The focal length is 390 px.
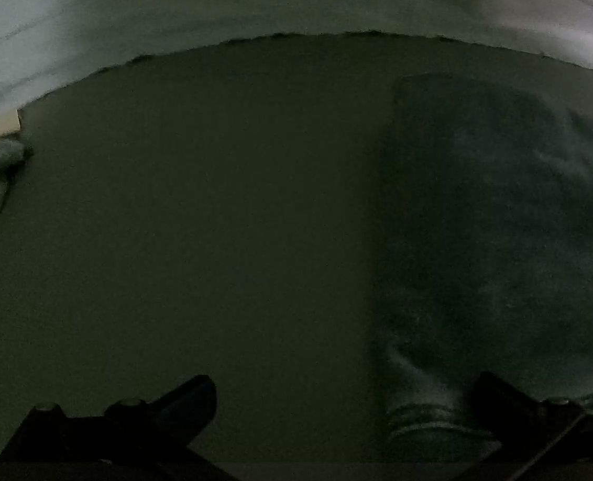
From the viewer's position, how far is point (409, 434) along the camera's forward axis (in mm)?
121

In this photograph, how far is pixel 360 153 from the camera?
23.0 cm

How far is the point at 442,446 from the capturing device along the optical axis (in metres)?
0.12

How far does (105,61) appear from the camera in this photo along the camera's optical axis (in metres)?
0.35

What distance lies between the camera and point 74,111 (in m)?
0.31

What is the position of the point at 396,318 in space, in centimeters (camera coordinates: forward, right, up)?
(15.8, 4.2, -3.2)

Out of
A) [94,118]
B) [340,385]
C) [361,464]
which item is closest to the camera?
[361,464]

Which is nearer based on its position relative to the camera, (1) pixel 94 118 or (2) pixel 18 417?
(2) pixel 18 417

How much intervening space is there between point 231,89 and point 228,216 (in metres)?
0.13

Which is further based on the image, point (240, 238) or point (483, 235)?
point (240, 238)

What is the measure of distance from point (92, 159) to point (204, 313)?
0.17 m

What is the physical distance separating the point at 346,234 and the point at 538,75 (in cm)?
26.4

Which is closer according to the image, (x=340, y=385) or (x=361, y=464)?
(x=361, y=464)

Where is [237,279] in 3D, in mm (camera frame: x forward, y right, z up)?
(186, -28, -18)

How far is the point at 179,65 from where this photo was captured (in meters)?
0.33

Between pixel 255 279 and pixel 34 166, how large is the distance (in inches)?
9.24

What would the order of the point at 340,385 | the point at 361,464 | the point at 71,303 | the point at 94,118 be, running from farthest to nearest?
the point at 94,118 > the point at 71,303 > the point at 340,385 > the point at 361,464

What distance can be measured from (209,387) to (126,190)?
156 millimetres

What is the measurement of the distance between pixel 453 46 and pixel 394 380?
12.46 inches

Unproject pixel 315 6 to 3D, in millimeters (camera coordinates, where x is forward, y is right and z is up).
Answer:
(314, 11, 216)

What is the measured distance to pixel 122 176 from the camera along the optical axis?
24.2cm

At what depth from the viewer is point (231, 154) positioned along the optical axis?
0.24 m

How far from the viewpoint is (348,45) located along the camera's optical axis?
322 millimetres
